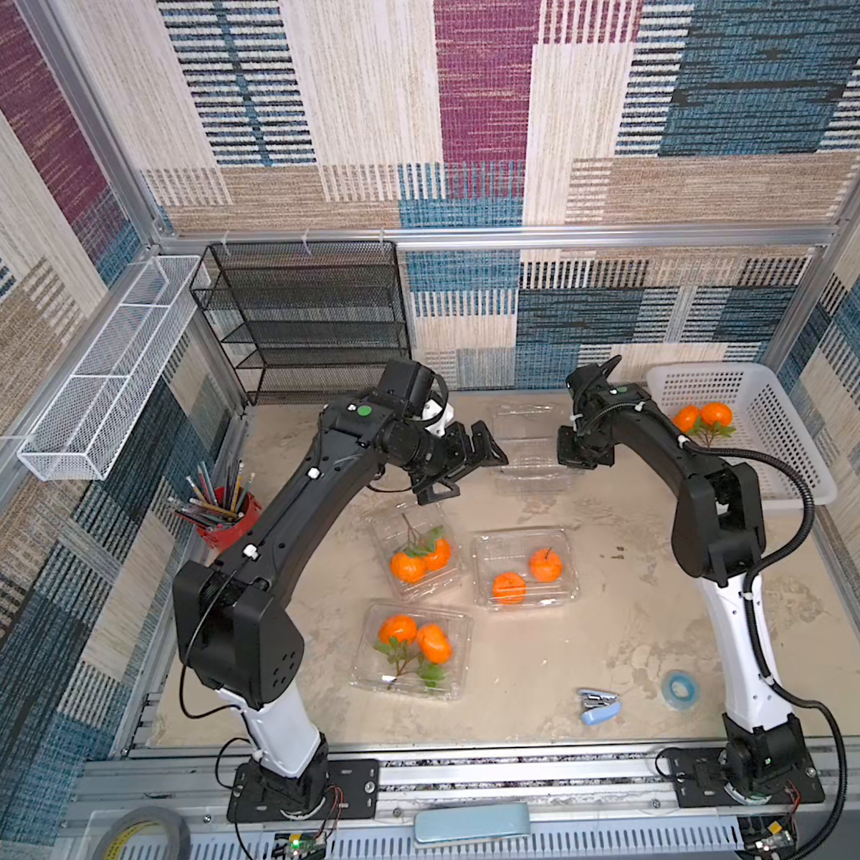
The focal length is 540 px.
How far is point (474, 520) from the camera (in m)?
1.032
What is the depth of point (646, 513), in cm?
103.2
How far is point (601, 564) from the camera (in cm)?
96.8
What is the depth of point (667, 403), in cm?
117.6
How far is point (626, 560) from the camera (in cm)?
97.2
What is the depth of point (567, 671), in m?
0.855
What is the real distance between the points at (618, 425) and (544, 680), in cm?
41.3
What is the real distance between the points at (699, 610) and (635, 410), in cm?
38.3
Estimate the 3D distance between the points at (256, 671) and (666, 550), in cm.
73.9
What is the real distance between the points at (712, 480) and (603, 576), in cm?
35.6
